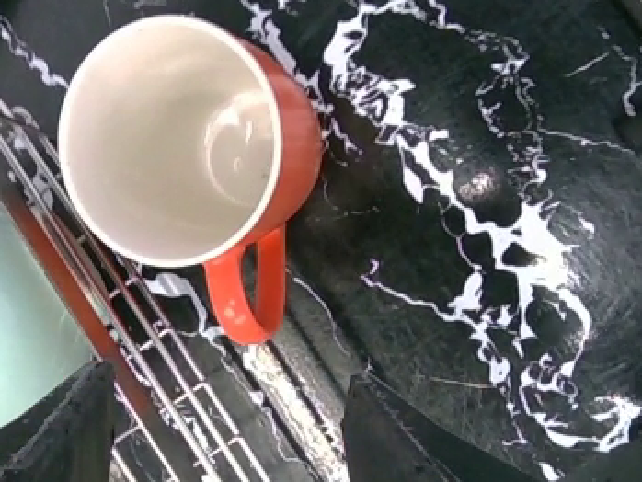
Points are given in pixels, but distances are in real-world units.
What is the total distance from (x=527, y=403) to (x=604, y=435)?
0.033 metres

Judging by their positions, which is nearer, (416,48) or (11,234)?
(11,234)

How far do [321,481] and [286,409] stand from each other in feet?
0.128

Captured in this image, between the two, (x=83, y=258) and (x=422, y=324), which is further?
(x=83, y=258)

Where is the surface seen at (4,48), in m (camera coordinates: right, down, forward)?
(-0.165, -0.101, 0.365)

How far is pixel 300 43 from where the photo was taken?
32.9 cm

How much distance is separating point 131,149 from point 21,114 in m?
0.123

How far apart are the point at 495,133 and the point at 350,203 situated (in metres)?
0.067

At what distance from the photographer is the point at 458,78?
0.315 metres

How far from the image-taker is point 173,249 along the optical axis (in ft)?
0.824

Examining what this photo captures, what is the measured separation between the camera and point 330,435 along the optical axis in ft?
1.126

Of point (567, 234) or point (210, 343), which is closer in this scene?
point (567, 234)

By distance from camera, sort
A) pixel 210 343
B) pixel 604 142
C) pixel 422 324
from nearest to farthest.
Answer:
pixel 604 142, pixel 422 324, pixel 210 343

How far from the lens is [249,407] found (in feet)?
1.152

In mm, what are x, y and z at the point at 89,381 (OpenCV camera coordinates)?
(-43, 26, 130)

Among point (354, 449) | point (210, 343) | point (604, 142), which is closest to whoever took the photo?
point (354, 449)

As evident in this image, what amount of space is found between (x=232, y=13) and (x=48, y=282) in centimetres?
15.4

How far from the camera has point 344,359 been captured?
1.109 ft

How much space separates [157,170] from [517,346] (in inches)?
6.74

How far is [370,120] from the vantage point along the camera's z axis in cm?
32.5

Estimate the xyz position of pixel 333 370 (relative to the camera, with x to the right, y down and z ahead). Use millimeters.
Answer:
(6, 61, 340)

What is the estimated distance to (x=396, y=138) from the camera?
323 millimetres

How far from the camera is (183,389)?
35.8cm
